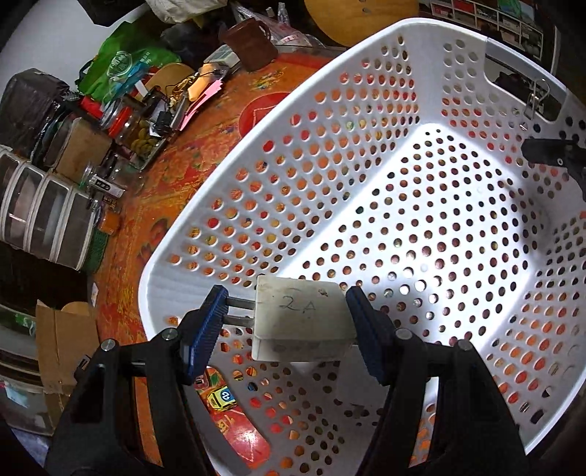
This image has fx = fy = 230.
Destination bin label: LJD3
How far is the surface at (345,155) from where the picture was taken?

16.5cm.

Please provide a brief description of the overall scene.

A black two-fingered gripper holds a pale block with a handwritten mark over a large white perforated basket. A red and yellow packet is visible near the lower left of the basket. The surroundings include an orange patterned surface, jars and various other items at the upper left.

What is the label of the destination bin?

The destination bin is labelled LJD3.

What's the spatial distance between the white perforated plastic basket at (421,234) and the point at (221,397)?

24.5cm.

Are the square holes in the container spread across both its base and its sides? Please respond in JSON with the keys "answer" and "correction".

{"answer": "The holes are spread across both the base and the sides.", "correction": "The holes are round, not square."}

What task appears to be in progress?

Moving a block into or out of a basket.

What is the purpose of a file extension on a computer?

A file extension indicates the format of a file, which helps the computer choose a suitable program to open it.

